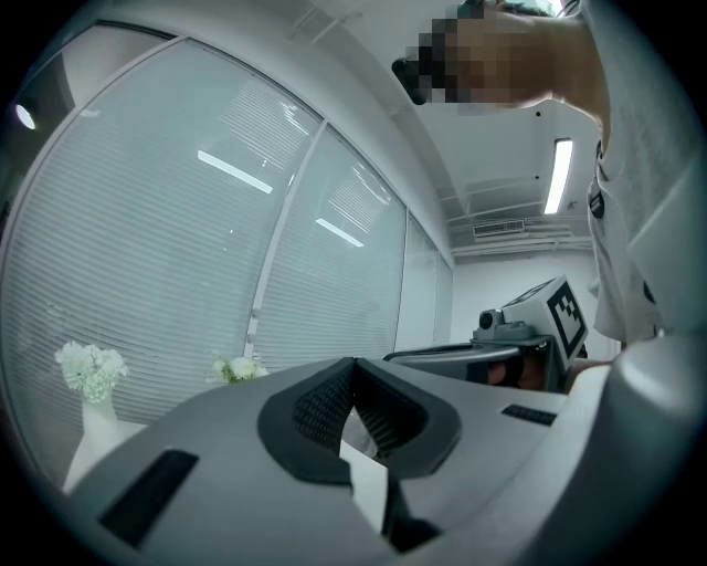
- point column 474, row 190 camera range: 221 cm.
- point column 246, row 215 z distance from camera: 57 cm.
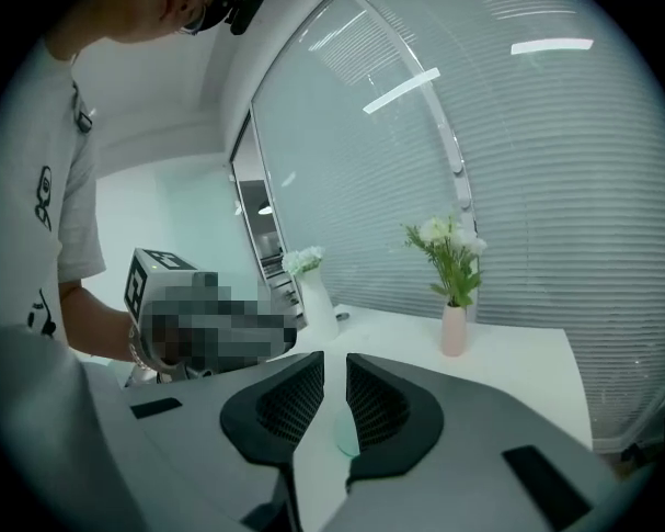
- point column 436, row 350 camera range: 34 cm.
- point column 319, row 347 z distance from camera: 50 cm.
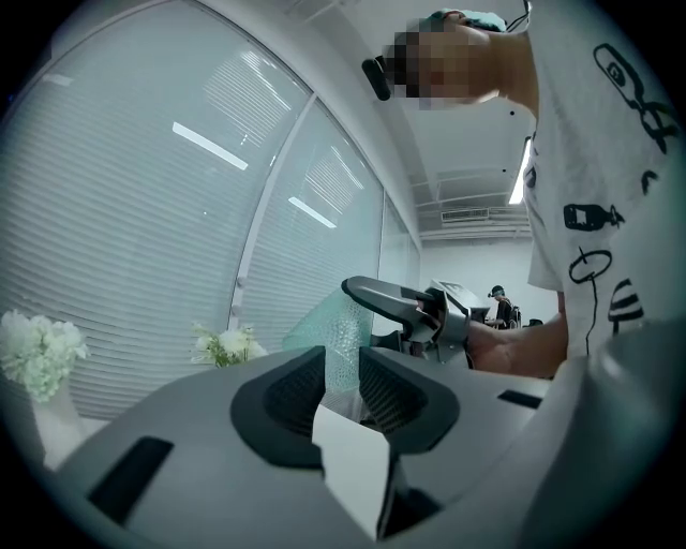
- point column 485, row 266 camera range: 279 cm.
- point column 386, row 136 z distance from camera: 175 cm.
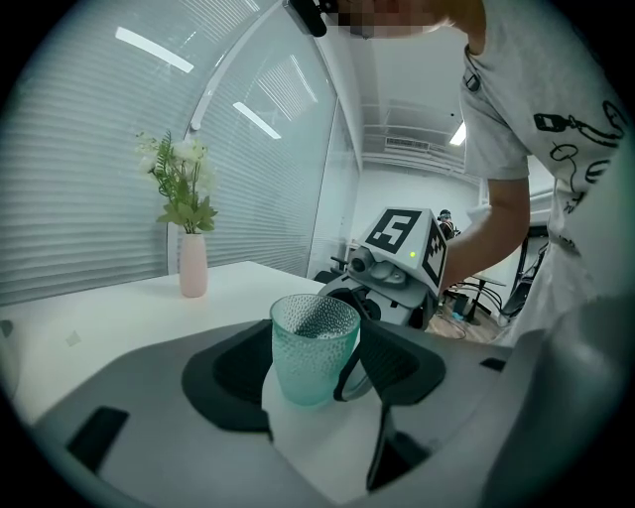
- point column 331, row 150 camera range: 135 cm.
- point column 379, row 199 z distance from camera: 333 cm.
